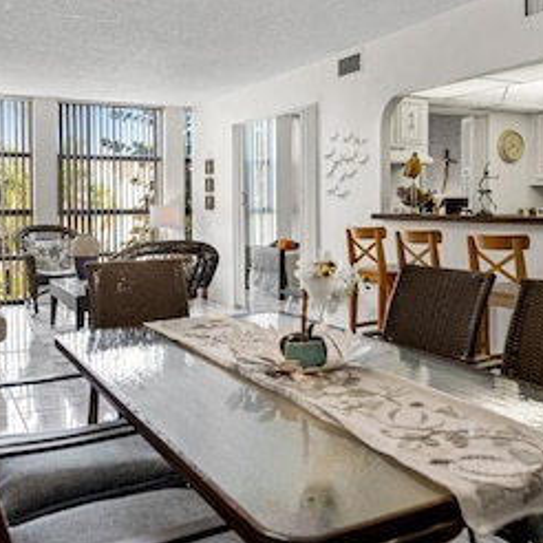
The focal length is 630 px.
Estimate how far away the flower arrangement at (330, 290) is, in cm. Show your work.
Edges: (314, 256), (314, 335)
Actual size ~ 24.6 cm
Size in pixels = 335 - 256 = 79 px
Distance from the camera = focal length * actual size / size in pixels = 630 * 24.6 / 79 = 196.2 cm
